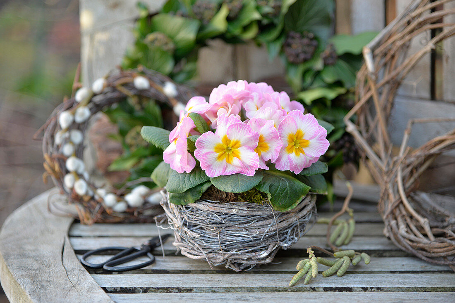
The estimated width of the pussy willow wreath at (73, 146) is 17 cm.
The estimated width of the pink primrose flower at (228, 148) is 5 cm.
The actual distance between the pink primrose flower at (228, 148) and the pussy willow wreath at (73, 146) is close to 24 cm.
